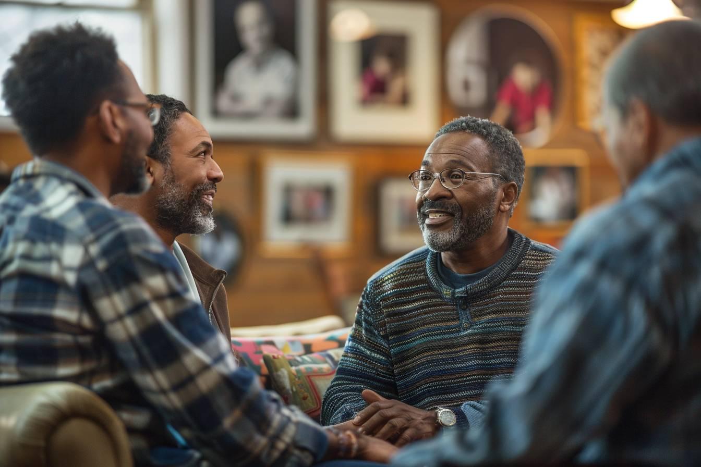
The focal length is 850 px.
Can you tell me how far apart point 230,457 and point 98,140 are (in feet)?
2.63

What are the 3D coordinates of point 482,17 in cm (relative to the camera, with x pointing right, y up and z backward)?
(109, 178, -702)

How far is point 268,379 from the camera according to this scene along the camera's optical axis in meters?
3.23

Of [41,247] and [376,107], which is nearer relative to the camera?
[41,247]

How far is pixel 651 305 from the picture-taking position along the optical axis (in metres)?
1.43

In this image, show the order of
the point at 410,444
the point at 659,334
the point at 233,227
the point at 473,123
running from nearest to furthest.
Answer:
the point at 659,334
the point at 410,444
the point at 473,123
the point at 233,227

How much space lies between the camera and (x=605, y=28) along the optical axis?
734 cm

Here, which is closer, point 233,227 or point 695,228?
point 695,228

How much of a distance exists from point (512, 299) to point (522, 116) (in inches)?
178

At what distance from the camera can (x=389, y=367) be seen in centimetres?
291

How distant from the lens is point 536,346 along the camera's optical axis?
59.1 inches

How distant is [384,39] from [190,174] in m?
4.01

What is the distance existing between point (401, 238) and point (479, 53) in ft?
5.48

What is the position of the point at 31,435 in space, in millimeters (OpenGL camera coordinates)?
(-651, -412, -1734)

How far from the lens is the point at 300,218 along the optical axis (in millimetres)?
6656

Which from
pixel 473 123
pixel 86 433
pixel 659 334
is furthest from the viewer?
pixel 473 123

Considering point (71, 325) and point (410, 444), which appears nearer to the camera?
point (71, 325)

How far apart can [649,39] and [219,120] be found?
5056mm

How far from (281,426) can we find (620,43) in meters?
6.28

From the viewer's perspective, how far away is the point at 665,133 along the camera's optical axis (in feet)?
5.36

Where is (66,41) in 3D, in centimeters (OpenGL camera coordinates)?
(-66, 45, -198)

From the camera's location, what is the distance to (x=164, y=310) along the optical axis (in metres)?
1.86

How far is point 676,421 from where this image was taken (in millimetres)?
1489
